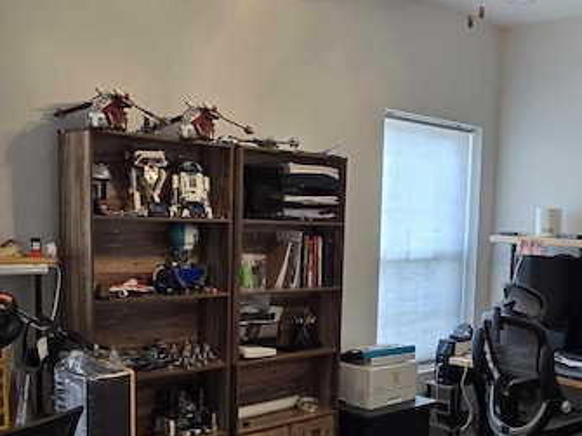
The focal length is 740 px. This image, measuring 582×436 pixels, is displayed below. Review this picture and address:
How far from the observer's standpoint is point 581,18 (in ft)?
14.1

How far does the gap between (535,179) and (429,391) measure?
1.46 meters

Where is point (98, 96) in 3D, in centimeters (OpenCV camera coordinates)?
(-69, -43, 287)

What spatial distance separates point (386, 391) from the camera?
11.6 ft

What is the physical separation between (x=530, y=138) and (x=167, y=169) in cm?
247

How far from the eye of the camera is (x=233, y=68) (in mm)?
3451

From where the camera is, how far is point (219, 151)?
316 cm

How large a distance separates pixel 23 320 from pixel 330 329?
1.47m

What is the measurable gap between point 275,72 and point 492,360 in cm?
176

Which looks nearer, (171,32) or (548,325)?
(171,32)

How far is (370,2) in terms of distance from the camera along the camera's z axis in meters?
3.97

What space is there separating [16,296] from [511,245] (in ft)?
9.53

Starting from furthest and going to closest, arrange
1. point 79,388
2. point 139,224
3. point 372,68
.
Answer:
point 372,68 > point 139,224 > point 79,388

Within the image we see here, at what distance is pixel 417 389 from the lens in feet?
13.1

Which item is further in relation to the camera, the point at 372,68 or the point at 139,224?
the point at 372,68

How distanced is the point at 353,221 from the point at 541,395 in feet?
4.30

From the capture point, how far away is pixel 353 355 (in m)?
3.60

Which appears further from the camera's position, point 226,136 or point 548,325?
point 548,325

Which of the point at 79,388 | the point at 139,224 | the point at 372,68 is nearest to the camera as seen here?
the point at 79,388

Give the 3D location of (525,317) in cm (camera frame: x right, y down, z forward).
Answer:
(117, 49, 360)

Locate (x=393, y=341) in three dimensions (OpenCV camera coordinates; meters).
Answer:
(0.59, 0.71, 4.24)

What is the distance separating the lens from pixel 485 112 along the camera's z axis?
15.2 feet

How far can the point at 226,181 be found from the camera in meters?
3.13
